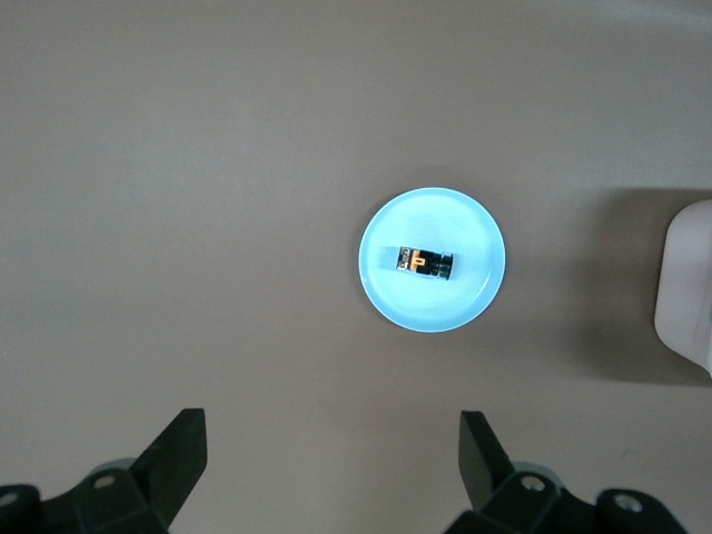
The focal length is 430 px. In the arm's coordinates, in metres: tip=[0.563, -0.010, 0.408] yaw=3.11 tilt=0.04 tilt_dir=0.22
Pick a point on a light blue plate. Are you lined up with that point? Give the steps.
Light blue plate: at (436, 219)
Spot straight below the gripper: (362, 290)
Gap right in the image ≈ 0.096 m
Gap up in the image ≈ 0.089 m
Image right, in the arm's axes = (cos(yaw), sin(yaw)) = (cos(3.11), sin(3.11)) = (-1.000, 0.032)
Image up, in the arm's axes = (-sin(yaw), cos(yaw)) = (-0.032, -1.000)
Move = gap right · image right + gap up · image up = 0.096 · (-1.000, 0.032) + 0.089 · (-0.032, -1.000) = (-0.099, -0.086) m
New position = tip + move = (0.563, -0.010) + (-0.099, -0.086) = (0.464, -0.096) m
Length of the move = √((-0.099)² + (-0.086)²) = 0.131 m
Lined up (within 0.02 m)? 0.131 ≥ 0.02, so no
